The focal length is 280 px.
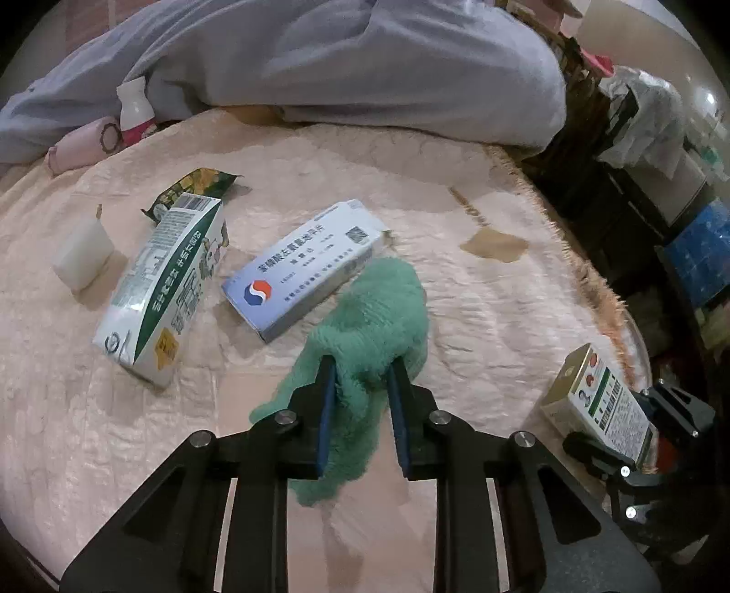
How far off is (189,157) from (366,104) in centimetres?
20.0

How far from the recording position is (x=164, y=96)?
212mm

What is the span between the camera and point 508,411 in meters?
0.151

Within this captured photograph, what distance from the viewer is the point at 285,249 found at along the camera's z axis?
0.590ft

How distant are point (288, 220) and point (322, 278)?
0.079 meters

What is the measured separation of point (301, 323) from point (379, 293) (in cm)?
6.6

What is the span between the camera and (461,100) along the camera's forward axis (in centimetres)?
21.0

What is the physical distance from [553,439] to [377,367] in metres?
0.141

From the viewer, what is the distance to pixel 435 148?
0.266m

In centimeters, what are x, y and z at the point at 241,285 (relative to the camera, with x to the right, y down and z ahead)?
(-7.4, -0.8, 16.4)

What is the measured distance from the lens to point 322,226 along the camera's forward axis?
0.192 metres

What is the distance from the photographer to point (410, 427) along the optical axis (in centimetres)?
7.6

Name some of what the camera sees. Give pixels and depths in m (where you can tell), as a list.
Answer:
- dark snack wrapper [196, 187]: 0.204 m
- brown stain [495, 244]: 0.229 m
- crumpled green cloth [383, 310]: 0.127 m
- pink quilted table cover [69, 411]
- small white bottle [82, 256]
- grey garment [365, 59]: 0.182 m

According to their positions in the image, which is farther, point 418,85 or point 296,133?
point 296,133

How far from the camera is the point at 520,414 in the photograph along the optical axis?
149 millimetres

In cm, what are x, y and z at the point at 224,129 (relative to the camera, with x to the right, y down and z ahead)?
(-15.9, -19.6, 25.5)

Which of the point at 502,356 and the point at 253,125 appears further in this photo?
the point at 253,125

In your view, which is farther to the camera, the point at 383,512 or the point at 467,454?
the point at 383,512
